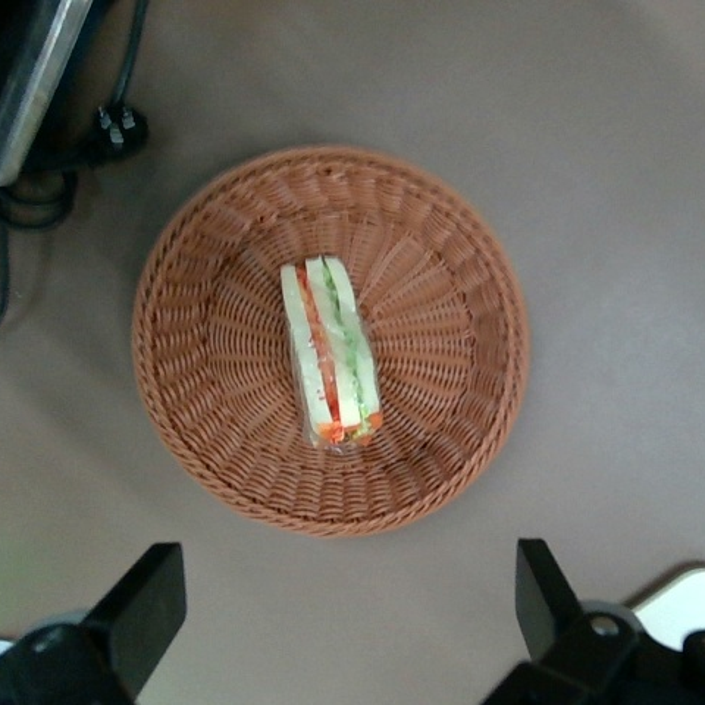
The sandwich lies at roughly 40.6 centimetres from the camera.
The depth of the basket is 46.3 centimetres.
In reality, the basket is 29.3 centimetres wide.
